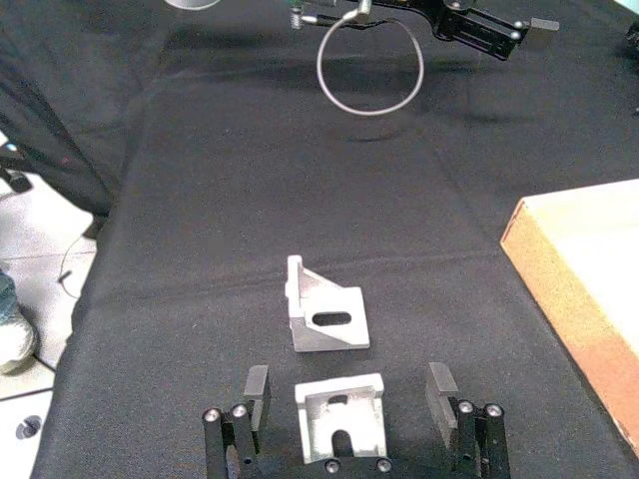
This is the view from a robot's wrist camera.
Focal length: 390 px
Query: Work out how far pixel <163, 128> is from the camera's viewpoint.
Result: Roughly 34.6 cm.
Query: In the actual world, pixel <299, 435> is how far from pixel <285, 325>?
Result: Straight line: 5.8 cm.
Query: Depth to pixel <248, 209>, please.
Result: Depth: 28.0 cm.
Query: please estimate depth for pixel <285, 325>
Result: About 22.1 cm from the camera.
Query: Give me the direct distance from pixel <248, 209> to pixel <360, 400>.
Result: My estimate is 15.9 cm.
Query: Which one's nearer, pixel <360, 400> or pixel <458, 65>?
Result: Pixel <360, 400> is closest.
